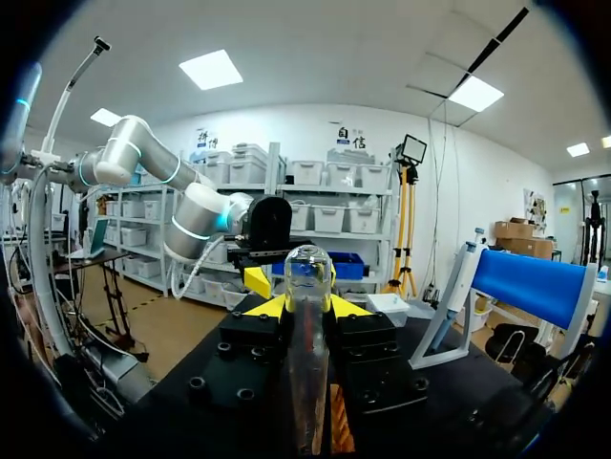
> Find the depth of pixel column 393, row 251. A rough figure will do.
1.8 m.
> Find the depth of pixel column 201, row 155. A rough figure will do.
2.5 m.
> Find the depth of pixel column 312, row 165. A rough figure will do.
1.8 m.
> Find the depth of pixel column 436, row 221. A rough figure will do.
2.3 m.
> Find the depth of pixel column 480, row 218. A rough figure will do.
2.2 m.
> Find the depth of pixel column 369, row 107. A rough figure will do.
2.3 m.
